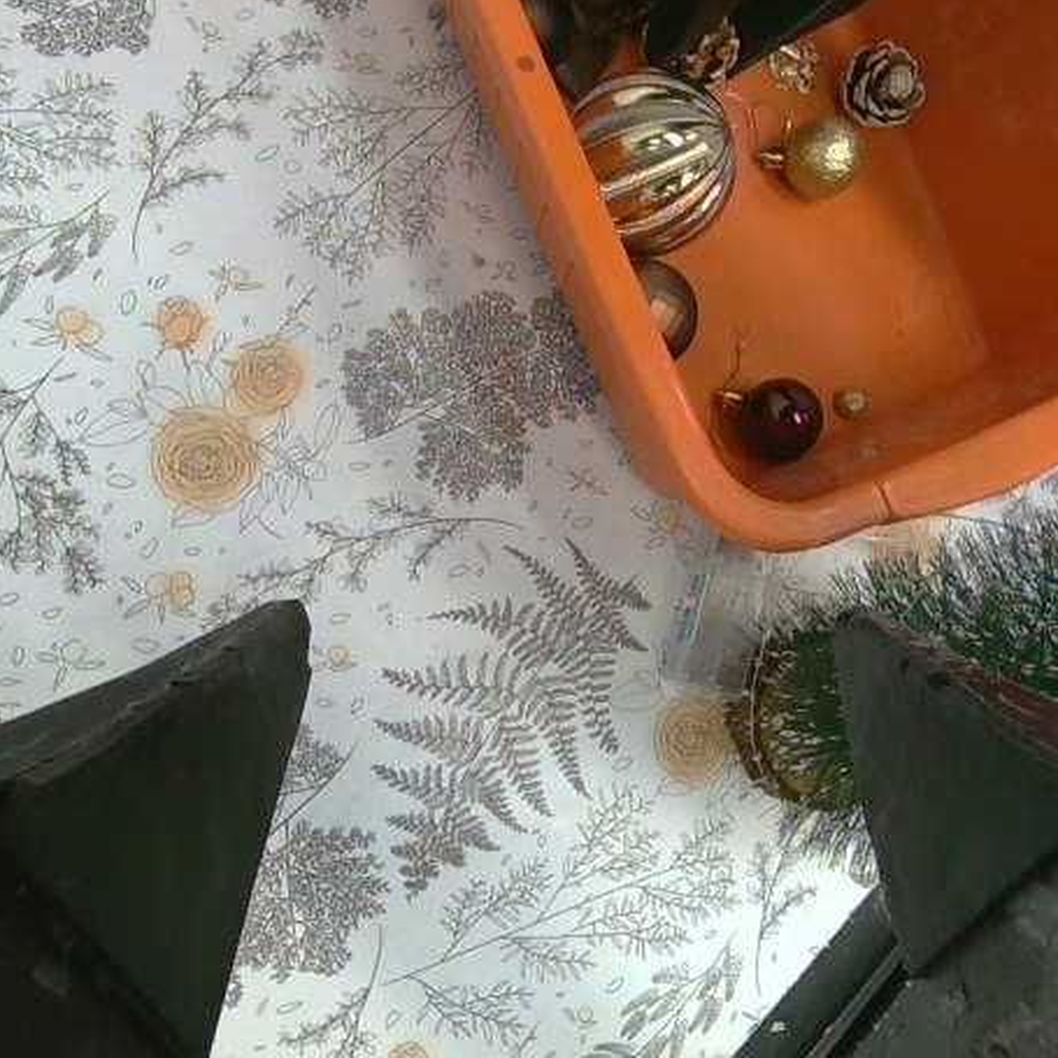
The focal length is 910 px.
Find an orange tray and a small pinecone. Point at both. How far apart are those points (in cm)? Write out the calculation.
Orange tray: pixel (1001, 280), depth: about 46.2 cm
Small pinecone: pixel (882, 80), depth: about 45.0 cm
Difference across the image: about 11.7 cm
Depth difference = 46.2 - 45.0 = 1.2 cm
Straight-line distance = sqrt(difference across the image^2 + depth difference^2) = sqrt(11.7^2 + 1.2^2) = 11.8 cm
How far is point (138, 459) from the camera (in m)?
0.346
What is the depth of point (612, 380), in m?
0.386
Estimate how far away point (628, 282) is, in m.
0.304
